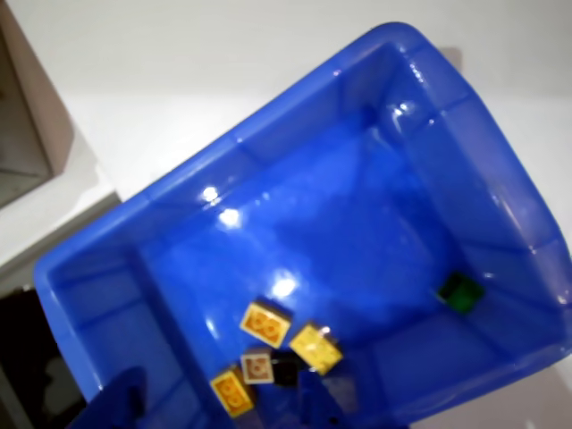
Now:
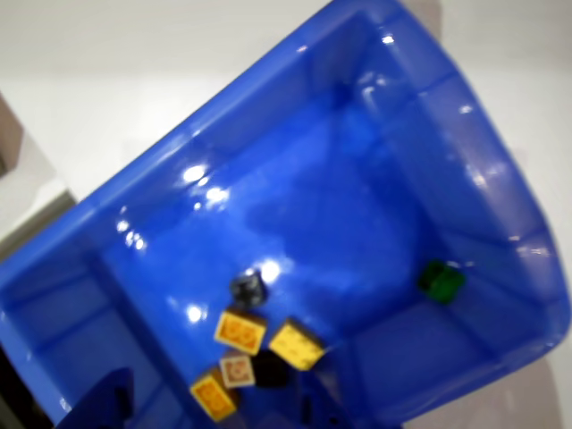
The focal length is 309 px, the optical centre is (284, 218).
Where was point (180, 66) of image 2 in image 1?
[226, 87]
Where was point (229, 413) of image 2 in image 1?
[246, 410]
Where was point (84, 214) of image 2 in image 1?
[137, 207]
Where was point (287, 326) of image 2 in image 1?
[308, 328]
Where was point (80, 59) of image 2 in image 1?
[140, 77]
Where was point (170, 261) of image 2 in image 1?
[201, 261]
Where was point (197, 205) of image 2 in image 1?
[228, 213]
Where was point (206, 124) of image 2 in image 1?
[251, 133]
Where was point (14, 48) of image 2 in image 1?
[81, 64]
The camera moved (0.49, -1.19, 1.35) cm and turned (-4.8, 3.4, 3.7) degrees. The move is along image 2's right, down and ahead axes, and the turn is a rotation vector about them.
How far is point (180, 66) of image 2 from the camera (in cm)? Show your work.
Same point in image 1: (226, 87)
Lens distortion: small
With the camera's turn undone = (226, 87) rotated by (4.8, -3.4, -3.7) degrees = (194, 58)
Disparity in x = 194 - 180 = 14 px
Pixels from centre = 194 - 284 = -90 px
Depth = (focal length * move right - pixels from centre * move ahead) / disparity = (309 * 0.49 - (-90) * 1.35) / 14 = (151.41 - (-121.5)) / 14 = 272.91 / 14 = 19.5 cm
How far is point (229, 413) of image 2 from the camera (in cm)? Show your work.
Same point in image 1: (246, 410)
Lens distortion: small
With the camera's turn undone = (246, 410) rotated by (4.8, -3.4, -3.7) degrees = (241, 380)
Disparity in y = 380 - 413 = -33 px
Pixels from centre = 380 - 218 = 162 px
Depth = (focal length * move down - pixels from centre * move ahead) / disparity = (309 * (-1.19) - 162 * 1.35) / (-33) = (-367.71 - 218.7) / (-33) = -586.41 / (-33) = 17.8 cm
